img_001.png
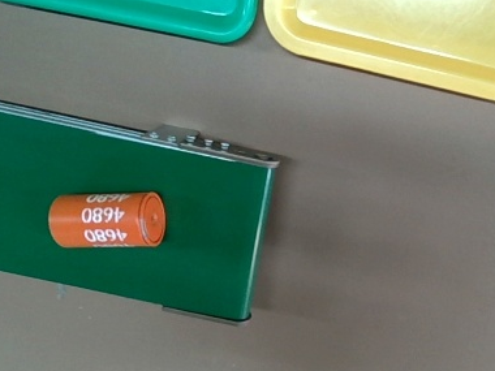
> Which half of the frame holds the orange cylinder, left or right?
left
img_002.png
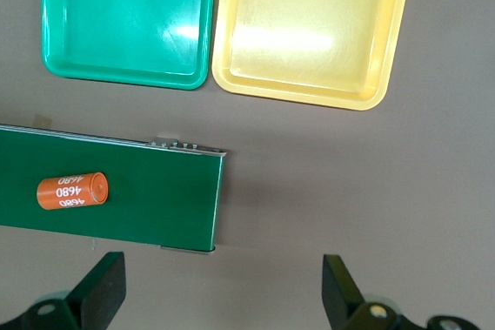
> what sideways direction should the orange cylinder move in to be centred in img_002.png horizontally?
right
